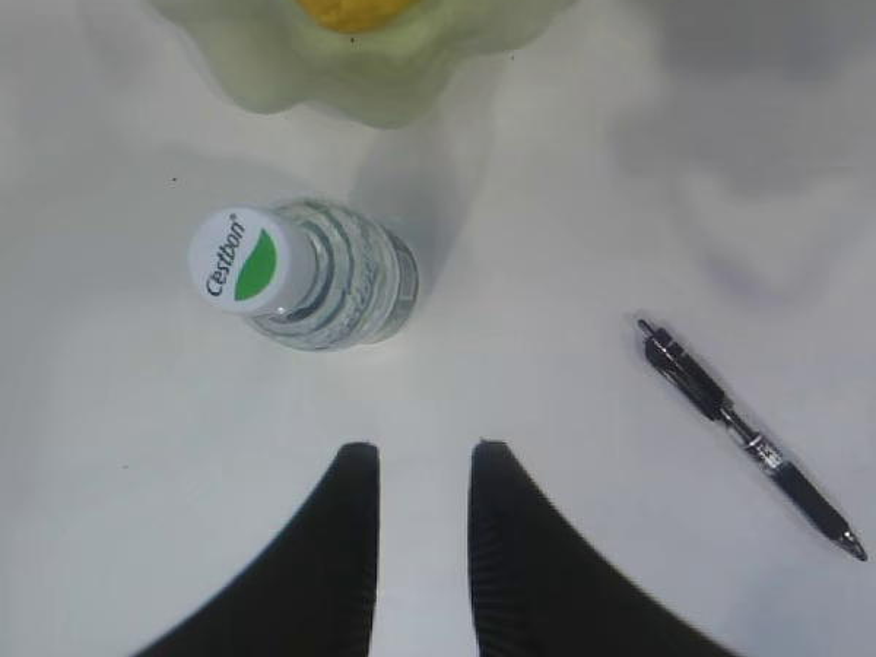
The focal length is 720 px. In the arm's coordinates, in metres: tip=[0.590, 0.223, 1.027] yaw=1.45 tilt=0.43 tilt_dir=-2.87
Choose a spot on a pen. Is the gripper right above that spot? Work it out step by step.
Pen: pixel (666, 355)
Going straight down, the gripper lands at: (502, 382)
Gap right in the picture: about 0.079 m
Gap up in the picture: about 0.015 m
Picture right, in the arm's axes = (cos(yaw), sin(yaw)) = (cos(1.45), sin(1.45)) = (0.121, 0.993)
Picture up, in the arm's axes = (-sin(yaw), cos(yaw)) = (-0.993, 0.121)
Move = gap right * picture right + gap up * picture up = 0.079 * (0.121, 0.993) + 0.015 * (-0.993, 0.121) = (-0.005, 0.080) m
Target = tip + move = (0.590, 0.223) + (-0.005, 0.080) = (0.585, 0.303) m
Length of the move = sqrt((-0.005)^2 + 0.080^2) = 0.080 m
Lined up (within 0.02 m)? 0.080 >= 0.02, so no
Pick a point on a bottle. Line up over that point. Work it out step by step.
Bottle: pixel (313, 272)
Going straight down, the gripper lands at: (502, 382)
Gap right in the picture: about -0.049 m
Gap up in the picture: about 0.044 m
Picture right, in the arm's axes = (cos(yaw), sin(yaw)) = (cos(1.45), sin(1.45)) = (0.121, 0.993)
Picture up, in the arm's axes = (-sin(yaw), cos(yaw)) = (-0.993, 0.121)
Move = gap right * picture right + gap up * picture up = -0.049 * (0.121, 0.993) + 0.044 * (-0.993, 0.121) = (-0.050, -0.043) m
Target = tip + move = (0.590, 0.223) + (-0.050, -0.043) = (0.540, 0.180) m
Length of the move = sqrt((-0.050)^2 + (-0.043)^2) = 0.066 m
Lined up before moving (within 0.02 m)? 0.066 >= 0.02, so no
